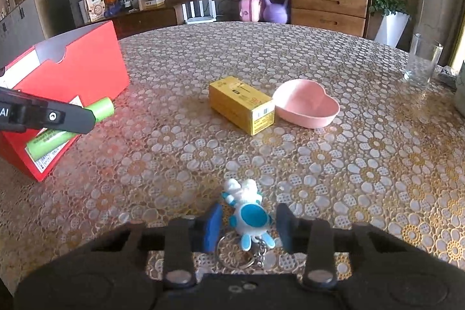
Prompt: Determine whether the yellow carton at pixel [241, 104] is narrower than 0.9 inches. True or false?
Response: false

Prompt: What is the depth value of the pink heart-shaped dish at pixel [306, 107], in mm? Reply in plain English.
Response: The range from the camera to the pink heart-shaped dish at pixel [306, 107] is 263 millimeters.

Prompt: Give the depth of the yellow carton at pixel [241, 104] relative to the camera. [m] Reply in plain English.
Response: Measured from the camera, the yellow carton at pixel [241, 104] is 0.221 meters away.

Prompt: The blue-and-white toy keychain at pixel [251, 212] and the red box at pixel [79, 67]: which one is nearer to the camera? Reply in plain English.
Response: Of the two, the blue-and-white toy keychain at pixel [251, 212] and the red box at pixel [79, 67], the one nearest the camera is the blue-and-white toy keychain.

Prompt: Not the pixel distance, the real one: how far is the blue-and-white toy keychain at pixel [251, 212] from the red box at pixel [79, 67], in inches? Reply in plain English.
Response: The distance of the blue-and-white toy keychain at pixel [251, 212] from the red box at pixel [79, 67] is about 10.5 inches.

